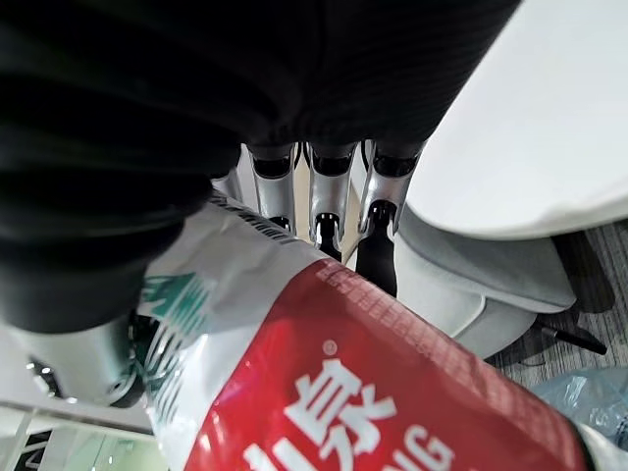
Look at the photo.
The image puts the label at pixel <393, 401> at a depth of five centimetres.
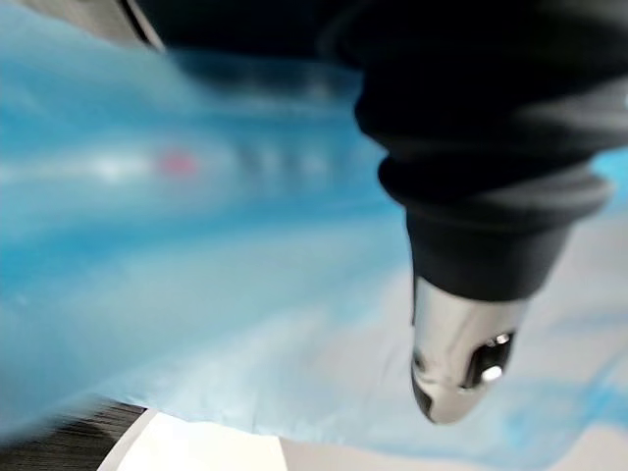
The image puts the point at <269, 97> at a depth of nine centimetres.
